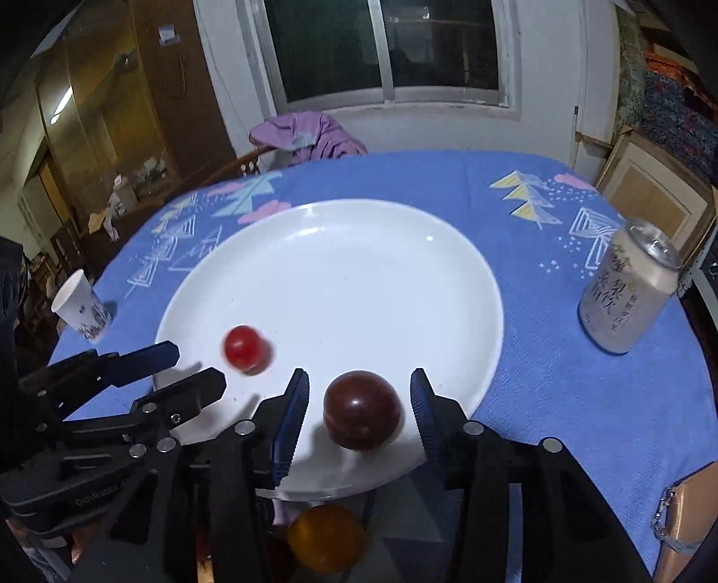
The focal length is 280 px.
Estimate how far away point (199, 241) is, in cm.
34.1
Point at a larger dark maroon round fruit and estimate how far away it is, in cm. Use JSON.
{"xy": [361, 409], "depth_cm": 11.8}
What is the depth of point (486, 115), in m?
0.89
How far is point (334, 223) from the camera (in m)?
0.26
